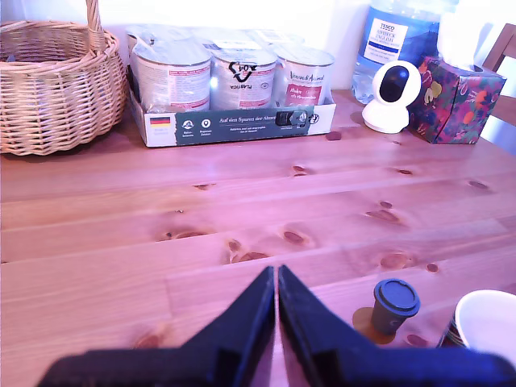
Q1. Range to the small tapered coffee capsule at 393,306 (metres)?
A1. About 0.295 m.

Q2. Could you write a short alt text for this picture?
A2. A black gripper reaches over a knotty wooden surface with a small dark capsule nearby and household items lined up at the back.

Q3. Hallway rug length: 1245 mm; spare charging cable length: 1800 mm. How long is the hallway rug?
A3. 1245 mm.

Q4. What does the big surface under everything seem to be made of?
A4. It seems to be made of wood with visible knots.

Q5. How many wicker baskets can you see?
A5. There is one wicker basket.

